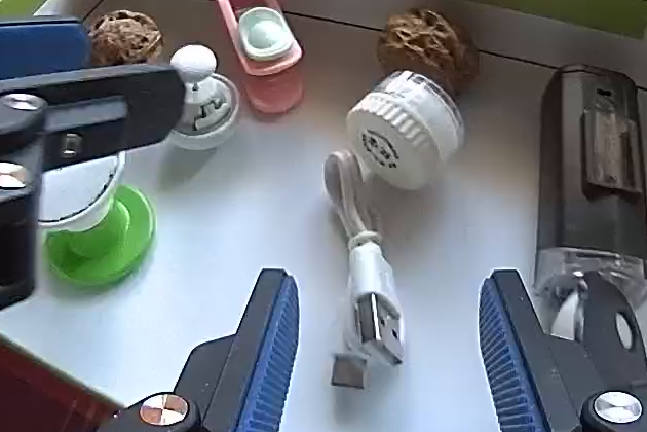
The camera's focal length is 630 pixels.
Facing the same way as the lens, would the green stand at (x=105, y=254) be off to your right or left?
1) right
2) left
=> 2
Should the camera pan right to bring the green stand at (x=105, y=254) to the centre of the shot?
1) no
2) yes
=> 1
